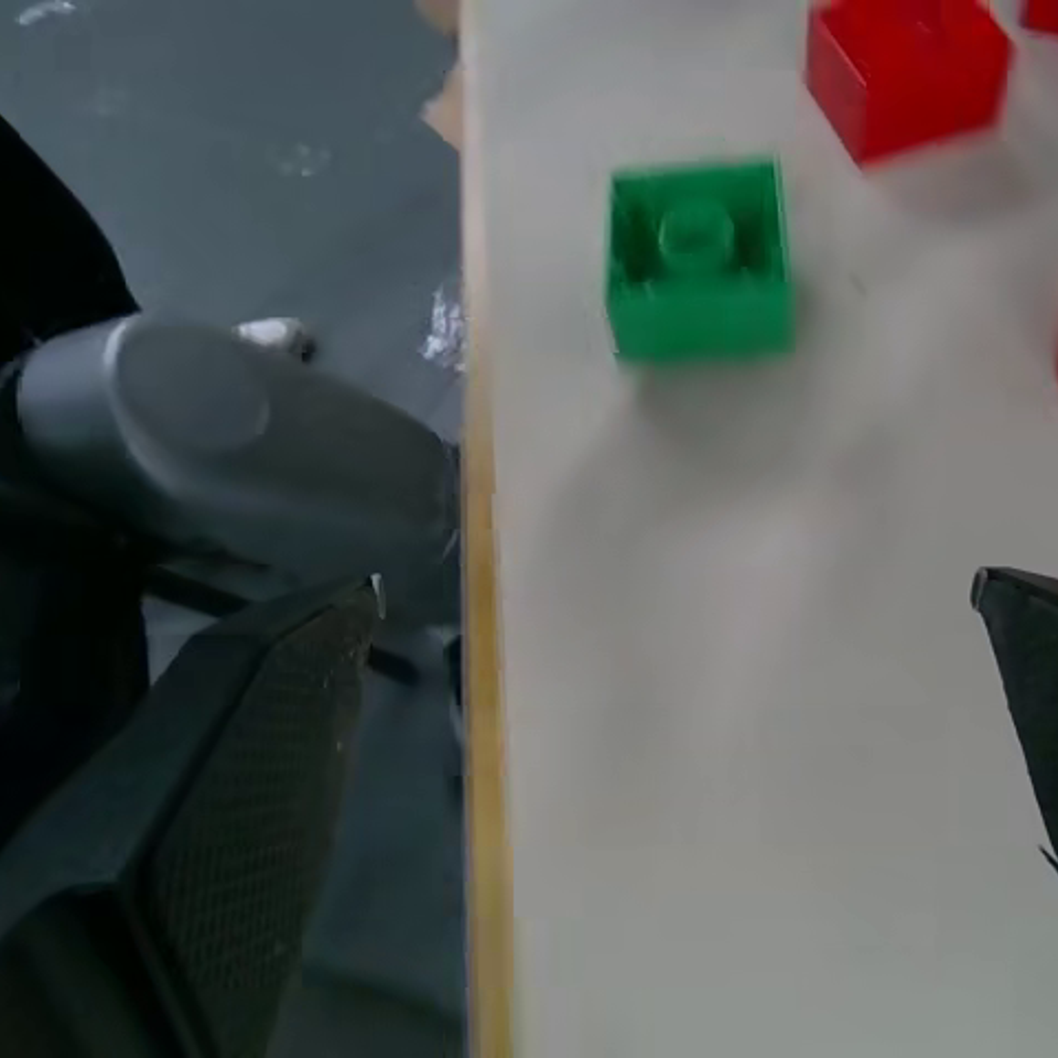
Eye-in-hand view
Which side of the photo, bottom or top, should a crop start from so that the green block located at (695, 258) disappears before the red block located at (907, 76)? Bottom.
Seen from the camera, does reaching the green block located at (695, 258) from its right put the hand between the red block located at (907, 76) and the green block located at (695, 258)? Yes.
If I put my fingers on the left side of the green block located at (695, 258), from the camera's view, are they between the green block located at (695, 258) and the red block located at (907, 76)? No.
